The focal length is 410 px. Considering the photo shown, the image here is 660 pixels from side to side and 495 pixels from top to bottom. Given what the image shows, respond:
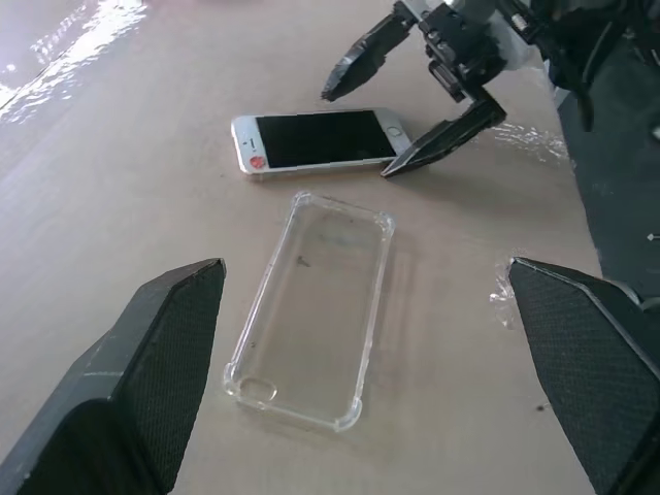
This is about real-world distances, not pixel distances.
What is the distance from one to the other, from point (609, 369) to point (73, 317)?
20.7cm

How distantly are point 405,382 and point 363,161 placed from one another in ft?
0.48

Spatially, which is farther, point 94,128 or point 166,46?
point 166,46

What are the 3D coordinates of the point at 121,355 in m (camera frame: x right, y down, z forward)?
(-0.031, 0.016, 0.061)

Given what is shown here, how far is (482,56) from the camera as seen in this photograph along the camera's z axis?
0.23m

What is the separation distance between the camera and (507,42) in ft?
0.75

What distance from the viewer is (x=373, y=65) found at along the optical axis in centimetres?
28.8

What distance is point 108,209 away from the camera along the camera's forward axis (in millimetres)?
225

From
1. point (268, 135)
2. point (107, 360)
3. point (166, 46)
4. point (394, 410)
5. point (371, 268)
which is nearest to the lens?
point (107, 360)

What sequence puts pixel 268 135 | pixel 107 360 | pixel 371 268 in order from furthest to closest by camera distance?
pixel 268 135
pixel 371 268
pixel 107 360

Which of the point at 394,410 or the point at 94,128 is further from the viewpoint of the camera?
the point at 94,128

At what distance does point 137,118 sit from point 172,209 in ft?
0.29

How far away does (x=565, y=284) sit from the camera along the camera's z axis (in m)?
0.08

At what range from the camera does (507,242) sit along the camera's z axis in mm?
248

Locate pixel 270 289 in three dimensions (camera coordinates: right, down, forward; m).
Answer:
(-0.031, 0.021, 0.211)

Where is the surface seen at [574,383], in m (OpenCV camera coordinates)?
(0.046, 0.025, 0.075)

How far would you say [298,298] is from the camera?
0.21m

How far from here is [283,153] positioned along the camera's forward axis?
26.8 centimetres

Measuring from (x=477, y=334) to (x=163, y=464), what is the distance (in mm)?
177

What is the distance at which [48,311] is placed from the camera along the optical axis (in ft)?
0.62

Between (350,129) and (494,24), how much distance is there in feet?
0.36

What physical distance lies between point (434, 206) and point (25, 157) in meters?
0.25

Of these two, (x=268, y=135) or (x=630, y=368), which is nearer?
(x=630, y=368)
